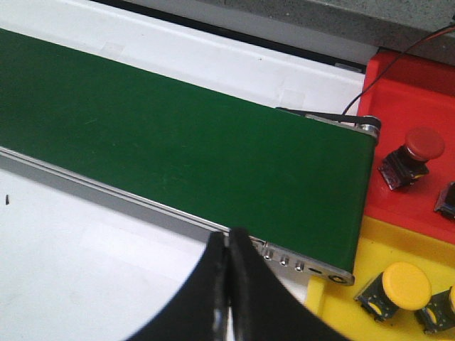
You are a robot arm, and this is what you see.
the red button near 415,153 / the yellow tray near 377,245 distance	105 millimeters.
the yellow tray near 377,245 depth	377 millimeters.
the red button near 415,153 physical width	38 millimeters.
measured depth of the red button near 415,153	353 millimeters.
